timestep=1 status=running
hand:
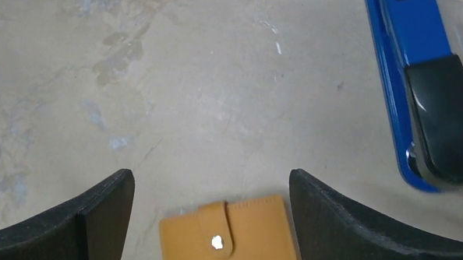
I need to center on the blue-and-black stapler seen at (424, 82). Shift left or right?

Compared with the jaws, the blue-and-black stapler seen at (424, 82) is off to the right.

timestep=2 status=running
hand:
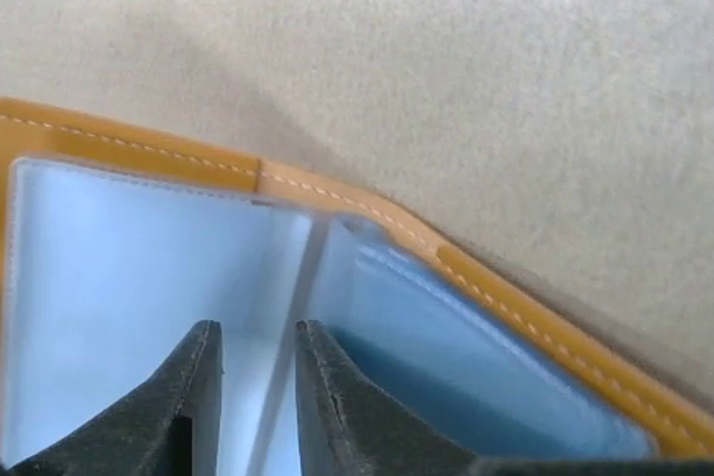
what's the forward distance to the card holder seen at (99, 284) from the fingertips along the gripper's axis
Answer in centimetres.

To be level with the card holder seen at (99, 284), the gripper must still advance 1 cm.

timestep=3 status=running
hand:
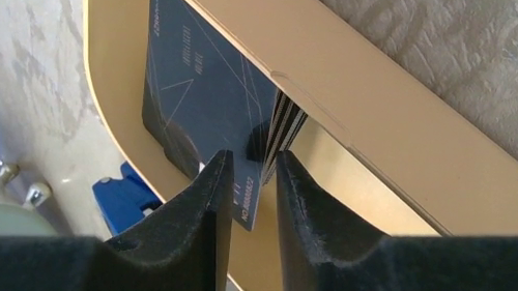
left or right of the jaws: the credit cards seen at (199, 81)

With respect to the fingers, the credit cards seen at (199, 81) are located on the left.

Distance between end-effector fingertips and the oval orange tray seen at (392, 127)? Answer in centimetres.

The oval orange tray seen at (392, 127) sits 5 cm from the gripper's fingertips.

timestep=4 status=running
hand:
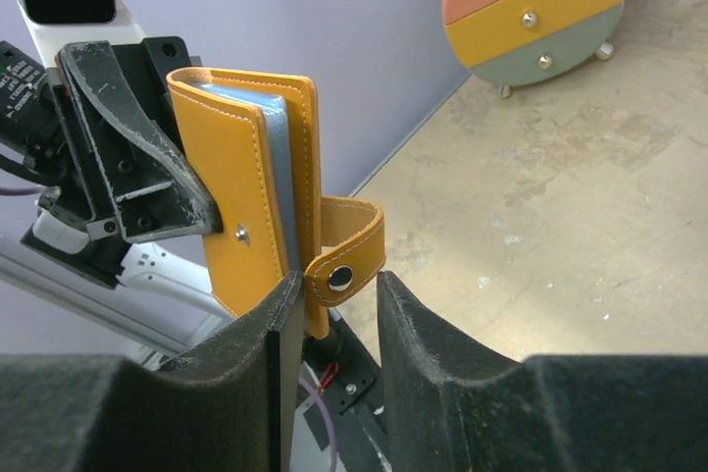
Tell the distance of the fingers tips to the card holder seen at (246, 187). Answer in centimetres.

From the fingertips, the distance to the card holder seen at (246, 187) comes to 4 cm.

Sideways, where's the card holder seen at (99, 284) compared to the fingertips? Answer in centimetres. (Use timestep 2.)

The TCP must translate sideways to align with the card holder seen at (99, 284), by 3 cm left.

